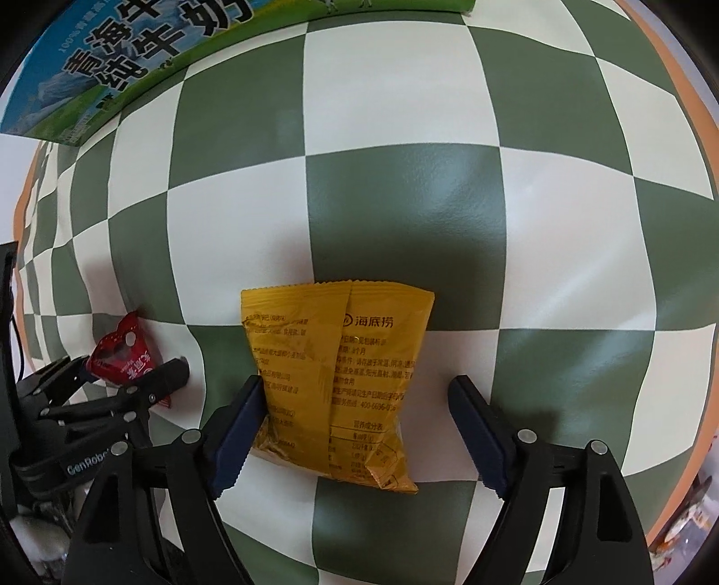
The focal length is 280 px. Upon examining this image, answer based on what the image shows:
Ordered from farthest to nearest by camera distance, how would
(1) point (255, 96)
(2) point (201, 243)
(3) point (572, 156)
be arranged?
(2) point (201, 243) > (1) point (255, 96) > (3) point (572, 156)

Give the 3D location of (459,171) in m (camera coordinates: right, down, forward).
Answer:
(0.037, -0.049, 0.090)

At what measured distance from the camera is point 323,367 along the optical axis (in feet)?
0.308

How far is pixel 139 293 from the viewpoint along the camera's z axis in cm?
14.3

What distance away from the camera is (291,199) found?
0.351 ft

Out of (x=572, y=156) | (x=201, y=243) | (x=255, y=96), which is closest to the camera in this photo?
(x=572, y=156)

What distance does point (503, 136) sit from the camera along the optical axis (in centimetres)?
8.0

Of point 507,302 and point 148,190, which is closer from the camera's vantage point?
point 507,302

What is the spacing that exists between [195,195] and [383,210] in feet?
0.317

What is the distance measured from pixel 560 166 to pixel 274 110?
0.401ft

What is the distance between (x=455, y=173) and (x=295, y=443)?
0.123 metres

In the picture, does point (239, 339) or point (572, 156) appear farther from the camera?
point (239, 339)

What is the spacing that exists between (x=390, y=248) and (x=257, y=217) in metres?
0.060

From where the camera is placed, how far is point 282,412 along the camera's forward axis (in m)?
0.101

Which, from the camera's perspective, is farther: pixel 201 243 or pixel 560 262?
pixel 201 243

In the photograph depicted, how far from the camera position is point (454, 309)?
0.333 ft

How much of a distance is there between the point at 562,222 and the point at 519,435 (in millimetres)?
77

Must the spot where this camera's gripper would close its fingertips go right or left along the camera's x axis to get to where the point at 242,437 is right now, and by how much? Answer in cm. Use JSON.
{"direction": "left", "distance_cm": 3.8}

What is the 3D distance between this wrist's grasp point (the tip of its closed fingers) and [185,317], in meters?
0.102

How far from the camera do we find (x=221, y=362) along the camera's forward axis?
0.450ft

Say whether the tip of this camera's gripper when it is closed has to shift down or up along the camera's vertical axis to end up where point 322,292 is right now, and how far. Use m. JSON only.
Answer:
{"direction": "up", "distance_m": 0.041}

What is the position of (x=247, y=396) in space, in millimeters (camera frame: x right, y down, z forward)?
(-40, 33, 90)

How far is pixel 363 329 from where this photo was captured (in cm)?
9.0

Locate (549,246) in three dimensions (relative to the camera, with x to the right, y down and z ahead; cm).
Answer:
(7.2, -2.2, 8.5)

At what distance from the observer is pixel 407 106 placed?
0.276ft

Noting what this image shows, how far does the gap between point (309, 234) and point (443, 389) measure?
0.278 feet

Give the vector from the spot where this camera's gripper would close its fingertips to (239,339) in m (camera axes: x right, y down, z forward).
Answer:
(-0.062, -0.019, 0.001)
